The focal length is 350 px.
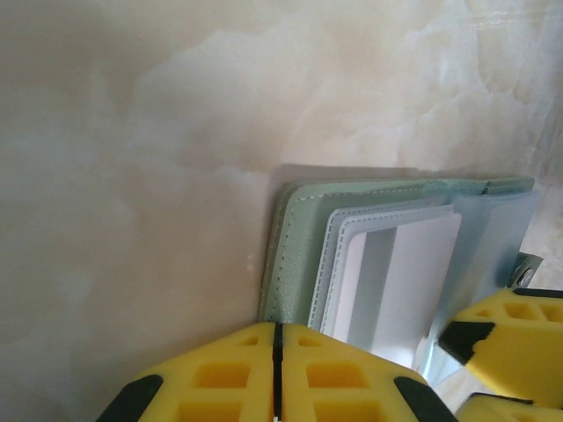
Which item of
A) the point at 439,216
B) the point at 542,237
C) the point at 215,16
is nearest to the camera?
the point at 215,16

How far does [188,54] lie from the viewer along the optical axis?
0.198 ft

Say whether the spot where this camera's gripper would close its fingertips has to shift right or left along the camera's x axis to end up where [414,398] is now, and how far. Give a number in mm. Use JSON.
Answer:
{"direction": "right", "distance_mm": 22}

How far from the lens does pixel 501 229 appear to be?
14.7 cm

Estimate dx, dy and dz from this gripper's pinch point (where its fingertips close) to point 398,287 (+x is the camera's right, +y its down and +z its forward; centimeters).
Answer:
(3.9, -1.0, 1.9)

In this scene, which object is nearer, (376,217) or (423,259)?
(376,217)

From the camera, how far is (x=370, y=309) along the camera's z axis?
0.106 meters

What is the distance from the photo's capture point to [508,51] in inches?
4.95

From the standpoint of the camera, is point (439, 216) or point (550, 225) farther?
point (550, 225)

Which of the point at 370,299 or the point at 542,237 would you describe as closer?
the point at 370,299

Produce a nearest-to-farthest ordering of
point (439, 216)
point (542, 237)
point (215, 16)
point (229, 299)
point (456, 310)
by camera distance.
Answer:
point (215, 16) < point (229, 299) < point (439, 216) < point (456, 310) < point (542, 237)

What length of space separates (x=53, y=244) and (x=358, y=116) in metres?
0.074

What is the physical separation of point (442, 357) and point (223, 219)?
13.4 cm

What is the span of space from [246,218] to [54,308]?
4.1 centimetres

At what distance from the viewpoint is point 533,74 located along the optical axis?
0.473 ft

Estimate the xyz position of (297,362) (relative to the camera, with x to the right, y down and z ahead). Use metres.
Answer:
(0.004, 0.030, 0.068)

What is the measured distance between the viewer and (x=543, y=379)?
0.133 m

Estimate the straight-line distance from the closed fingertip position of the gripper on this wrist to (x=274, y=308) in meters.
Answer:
0.011

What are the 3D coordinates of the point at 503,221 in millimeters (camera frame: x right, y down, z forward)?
(96, 3, 145)

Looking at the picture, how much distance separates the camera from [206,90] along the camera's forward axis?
6.4 cm

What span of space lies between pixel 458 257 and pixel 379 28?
90 mm

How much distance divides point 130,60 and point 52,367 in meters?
0.057

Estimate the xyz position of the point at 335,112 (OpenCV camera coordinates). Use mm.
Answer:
(15, -25, 85)

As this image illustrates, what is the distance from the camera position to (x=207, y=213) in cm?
7.3

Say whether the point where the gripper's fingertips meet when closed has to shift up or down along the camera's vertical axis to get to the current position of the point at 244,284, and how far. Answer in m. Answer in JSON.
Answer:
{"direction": "up", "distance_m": 0.017}

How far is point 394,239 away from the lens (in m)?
0.102
